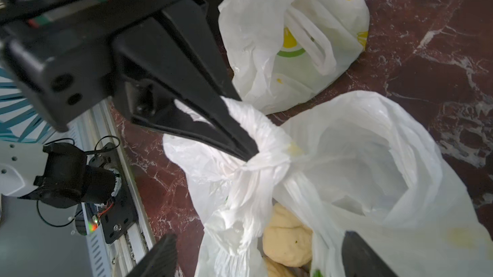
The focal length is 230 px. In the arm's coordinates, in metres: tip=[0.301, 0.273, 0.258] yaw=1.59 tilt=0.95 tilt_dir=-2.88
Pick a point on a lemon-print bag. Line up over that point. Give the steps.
Lemon-print bag: at (294, 13)
Going straight down, the gripper lands at: (317, 236)
Error right in the image ≈ 0.008 m (measured in the arm's xy plane; from this camera angle, the point appears left of the landing spot)
Error up in the image ≈ 0.239 m
Image right, in the arm's axes = (cos(yaw), sin(yaw)) = (cos(1.59), sin(1.59)) = (-0.019, 1.000)
Image up, in the arm's axes = (-sin(yaw), cos(yaw)) = (-1.000, -0.019)
Move = error right · image right + error up · image up = 0.008 · (-0.019, 1.000) + 0.239 · (-1.000, -0.019) = (-0.239, 0.003) m
New position = tip + move = (0.301, 0.273) + (-0.239, 0.003) = (0.062, 0.276) m
Distance to move = √((-0.239)² + 0.003²) = 0.239 m
Lined up already (within 0.02 m)? 0.239 ≥ 0.02, so no
